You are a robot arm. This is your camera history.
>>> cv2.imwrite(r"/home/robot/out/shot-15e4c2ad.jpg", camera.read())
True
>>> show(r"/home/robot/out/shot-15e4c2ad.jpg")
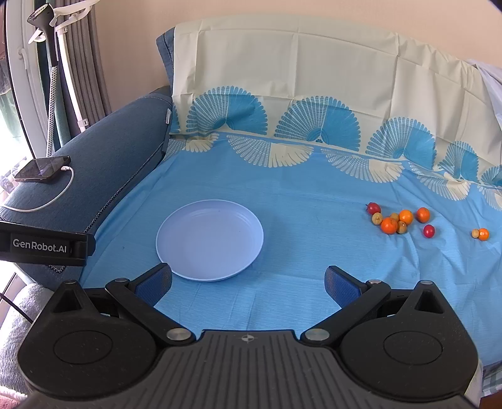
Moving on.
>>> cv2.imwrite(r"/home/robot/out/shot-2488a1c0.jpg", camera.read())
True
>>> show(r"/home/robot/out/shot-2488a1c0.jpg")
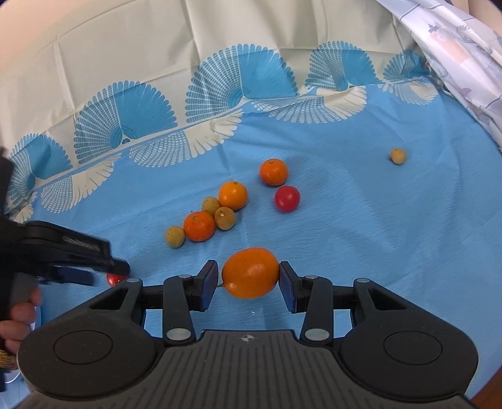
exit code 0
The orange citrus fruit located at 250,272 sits five inches from the camera.
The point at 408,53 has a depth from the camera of nineteen inches.
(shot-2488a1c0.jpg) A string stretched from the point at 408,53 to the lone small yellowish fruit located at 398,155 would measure twenty-one inches.
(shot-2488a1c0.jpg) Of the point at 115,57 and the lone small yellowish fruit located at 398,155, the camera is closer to the lone small yellowish fruit located at 398,155.
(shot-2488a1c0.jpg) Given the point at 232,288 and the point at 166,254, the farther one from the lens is the point at 166,254.
